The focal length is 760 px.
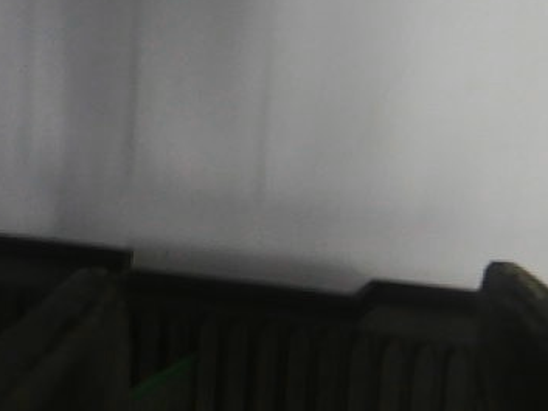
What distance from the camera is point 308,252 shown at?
0.870 feet

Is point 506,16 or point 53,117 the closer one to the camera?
point 506,16

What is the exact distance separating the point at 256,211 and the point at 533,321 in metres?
0.173

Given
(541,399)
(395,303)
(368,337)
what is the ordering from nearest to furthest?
(541,399)
(368,337)
(395,303)

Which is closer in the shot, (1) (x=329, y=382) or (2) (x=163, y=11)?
(1) (x=329, y=382)

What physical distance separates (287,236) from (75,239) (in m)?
0.078

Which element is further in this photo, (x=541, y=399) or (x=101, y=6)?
(x=101, y=6)

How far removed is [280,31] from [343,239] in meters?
0.074

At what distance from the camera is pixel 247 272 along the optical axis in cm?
27.1

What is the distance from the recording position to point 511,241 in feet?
0.825

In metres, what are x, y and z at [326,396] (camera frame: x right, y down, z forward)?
(0.016, 0.057, 0.236)

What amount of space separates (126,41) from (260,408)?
0.431ft

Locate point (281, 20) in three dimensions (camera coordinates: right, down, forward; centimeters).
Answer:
(0.3, -6.3, 25.4)

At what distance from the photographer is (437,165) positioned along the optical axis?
0.252 m

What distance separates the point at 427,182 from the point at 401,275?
33mm

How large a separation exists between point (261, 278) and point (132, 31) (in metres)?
0.098

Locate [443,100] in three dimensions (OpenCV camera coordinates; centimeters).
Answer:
(5.6, -3.5, 24.8)

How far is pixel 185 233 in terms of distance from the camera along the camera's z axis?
0.893 feet

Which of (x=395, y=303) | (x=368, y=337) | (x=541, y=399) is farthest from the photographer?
(x=395, y=303)

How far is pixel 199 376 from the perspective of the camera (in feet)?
0.798

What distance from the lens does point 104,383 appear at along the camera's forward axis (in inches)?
4.22

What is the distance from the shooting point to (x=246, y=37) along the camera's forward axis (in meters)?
0.257

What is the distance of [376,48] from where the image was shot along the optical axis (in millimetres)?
250
